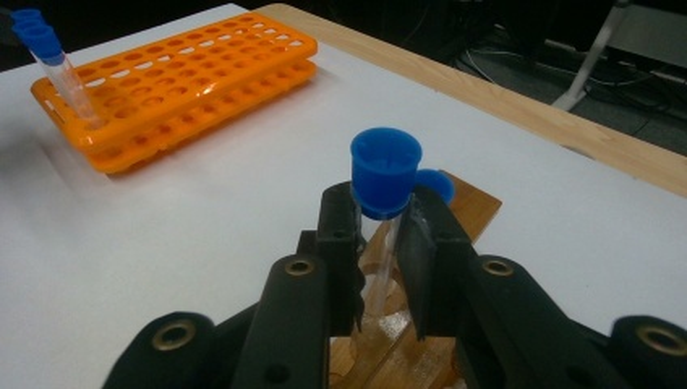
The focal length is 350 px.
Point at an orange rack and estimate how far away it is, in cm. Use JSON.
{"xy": [167, 88], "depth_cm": 30.8}
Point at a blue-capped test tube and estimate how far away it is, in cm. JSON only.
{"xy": [36, 36], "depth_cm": 21.3}
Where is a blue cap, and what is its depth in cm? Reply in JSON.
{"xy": [384, 149], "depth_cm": 8.2}
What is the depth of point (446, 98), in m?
0.382
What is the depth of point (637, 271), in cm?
23.7
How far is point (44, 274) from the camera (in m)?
0.234
